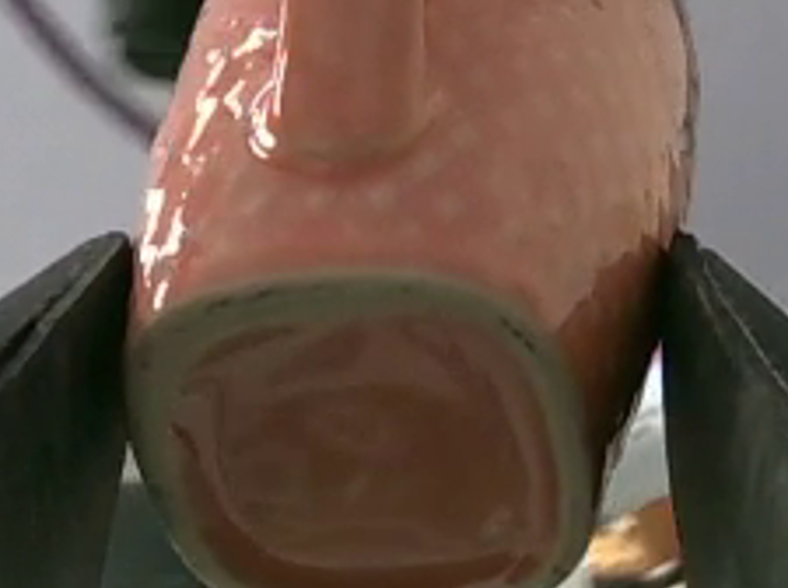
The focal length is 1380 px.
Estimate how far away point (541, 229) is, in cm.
12.3
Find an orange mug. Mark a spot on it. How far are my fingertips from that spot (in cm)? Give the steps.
Where the fingertips would meet: at (398, 269), depth ≈ 14.9 cm
Orange mug: at (425, 159), depth ≈ 12.2 cm
Forward = object depth - fingertip depth = 12.2 - 14.9 = -2.7 cm
Right of the fingertips ≈ 0.3 cm
Down from the fingertips ≈ -1.3 cm
Straight-line distance = √(forward² + right² + down²) = √((-2.7)² + 0.3² + (-1.3)²) = 3.0 cm
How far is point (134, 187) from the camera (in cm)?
85.9
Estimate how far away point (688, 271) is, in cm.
13.1
